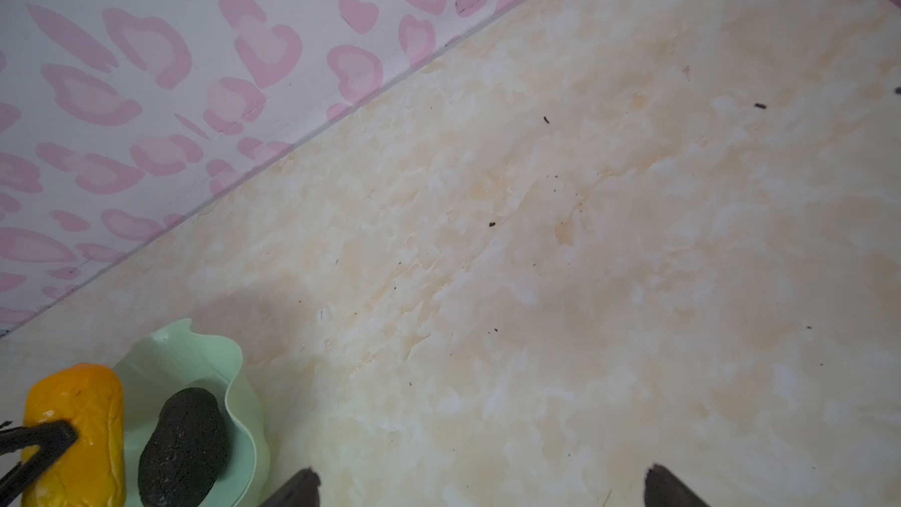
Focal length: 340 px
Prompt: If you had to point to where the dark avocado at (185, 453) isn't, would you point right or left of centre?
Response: right

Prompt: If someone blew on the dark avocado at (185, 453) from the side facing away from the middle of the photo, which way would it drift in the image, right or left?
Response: right

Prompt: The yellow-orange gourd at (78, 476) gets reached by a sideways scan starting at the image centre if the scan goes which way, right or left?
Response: left

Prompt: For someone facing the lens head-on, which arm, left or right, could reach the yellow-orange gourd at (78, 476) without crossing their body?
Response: right

